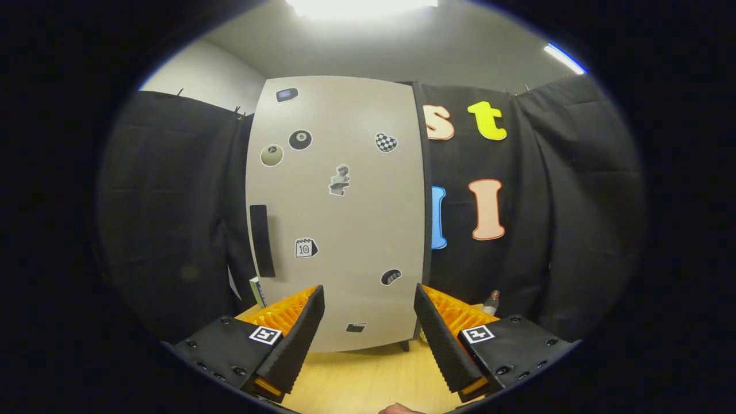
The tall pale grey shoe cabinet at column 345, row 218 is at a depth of 29 cm.
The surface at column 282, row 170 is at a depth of 26 cm.
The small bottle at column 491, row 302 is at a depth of 49 cm.
